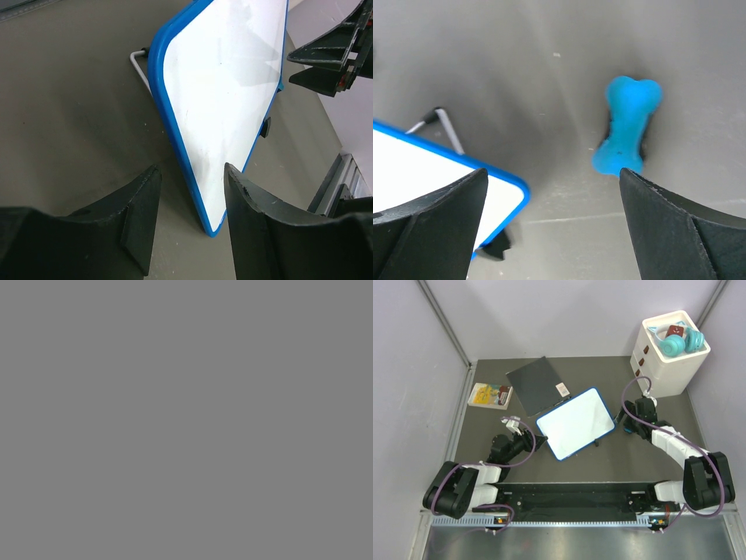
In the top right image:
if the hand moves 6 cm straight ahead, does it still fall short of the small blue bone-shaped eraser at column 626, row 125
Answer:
no
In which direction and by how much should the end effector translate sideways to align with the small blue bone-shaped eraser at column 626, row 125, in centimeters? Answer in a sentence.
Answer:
That's 5.1 cm to the right.
